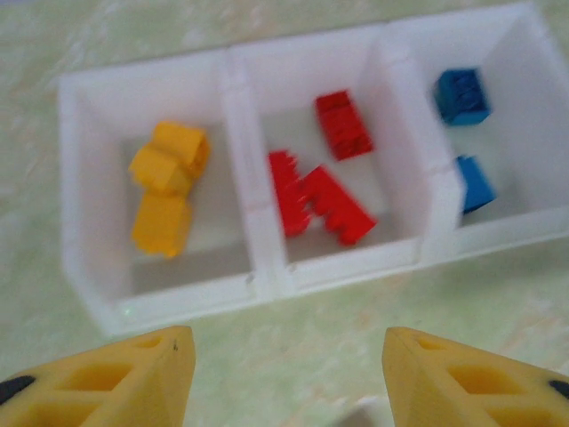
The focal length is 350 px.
From the lens, pixel (65, 125) is about 23.4 cm away.
The depth of pixel (124, 37) is 35.2 cm.
Looking through the camera, pixel (436, 101) is about 33.0 cm away.
